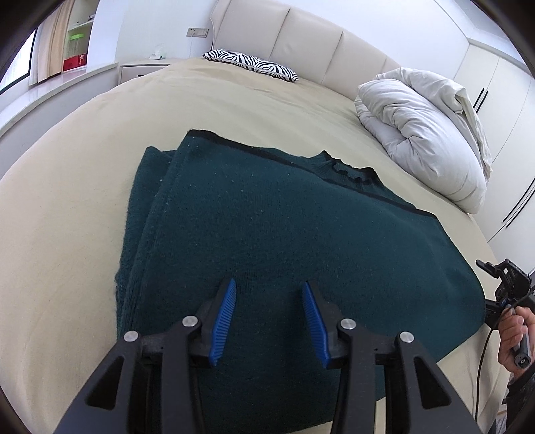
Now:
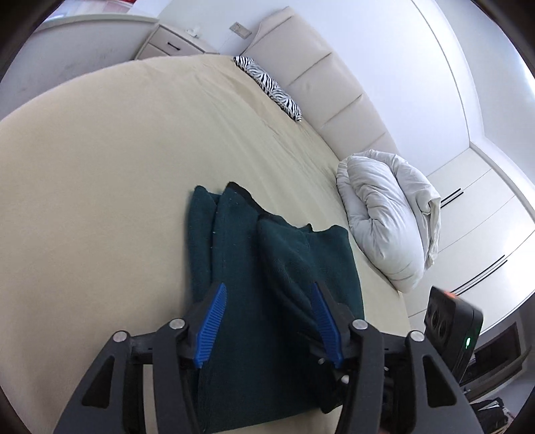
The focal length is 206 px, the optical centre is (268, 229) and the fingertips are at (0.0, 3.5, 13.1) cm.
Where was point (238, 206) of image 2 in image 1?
[200, 148]
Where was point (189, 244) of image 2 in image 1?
[130, 202]
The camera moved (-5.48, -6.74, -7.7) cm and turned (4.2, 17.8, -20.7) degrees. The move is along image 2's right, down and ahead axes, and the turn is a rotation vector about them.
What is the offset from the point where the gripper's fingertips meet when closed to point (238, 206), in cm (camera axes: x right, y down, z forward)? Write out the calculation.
In image 1: (200, 148)
Lens distortion: too large to triangulate
Estimated depth: about 24.4 cm
Right of the camera: about -3.6 cm
Down from the camera: about -2.9 cm
From the fingertips = (right, down, depth) - fingertips = (-3.6, -2.9, 24.4) - (0.0, 3.5, 13.1) = (-3.6, -6.4, 11.3) cm
Would the fingertips close on that exact spot? no
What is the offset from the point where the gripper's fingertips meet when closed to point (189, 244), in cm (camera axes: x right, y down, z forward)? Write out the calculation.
In image 1: (130, 202)
Lens distortion: too large to triangulate
Estimated depth: about 17.5 cm
Right of the camera: about -7.0 cm
Down from the camera: about 1.3 cm
From the fingertips = (right, down, depth) - fingertips = (-7.0, 1.3, 17.5) - (0.0, 3.5, 13.1) = (-7.0, -2.2, 4.4) cm
Would the fingertips close on that exact spot? no
